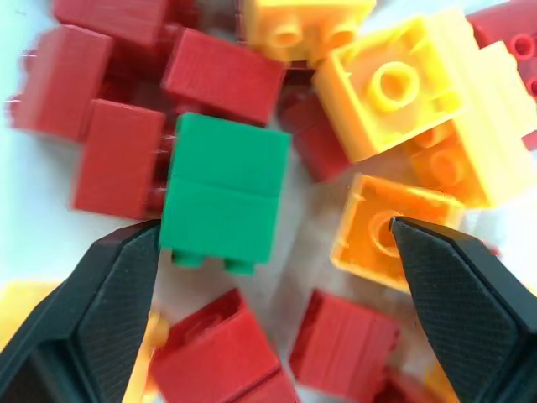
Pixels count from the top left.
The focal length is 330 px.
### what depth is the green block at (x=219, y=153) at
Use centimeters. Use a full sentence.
The estimated depth of the green block at (x=219, y=153) from the camera is 9.1 centimeters.

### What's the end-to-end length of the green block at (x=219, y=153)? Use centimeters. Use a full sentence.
From one end to the other, the green block at (x=219, y=153) is roughly 3.0 centimeters.

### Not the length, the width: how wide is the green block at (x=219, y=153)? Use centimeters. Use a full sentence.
The green block at (x=219, y=153) is approximately 1.8 centimeters in width.

